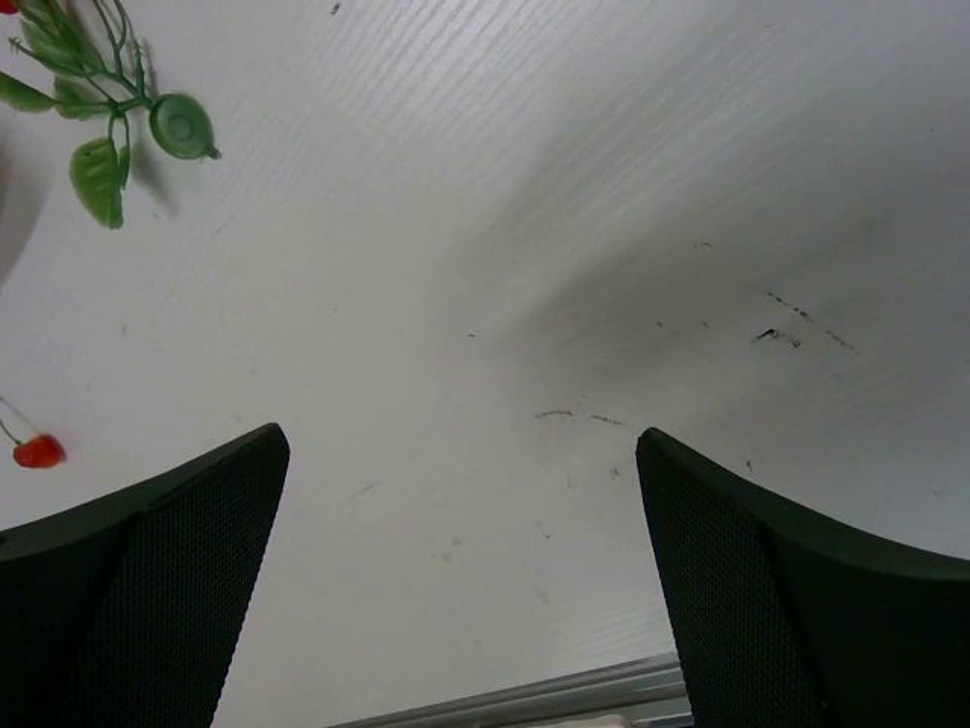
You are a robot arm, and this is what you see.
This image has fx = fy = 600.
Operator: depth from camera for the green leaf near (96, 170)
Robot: Approximately 23 cm.
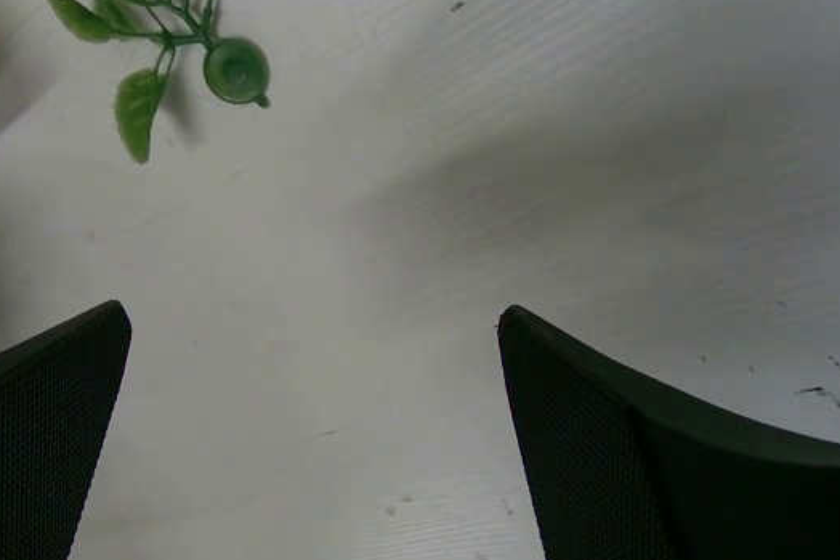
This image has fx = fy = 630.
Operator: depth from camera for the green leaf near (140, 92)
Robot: Approximately 22 cm.
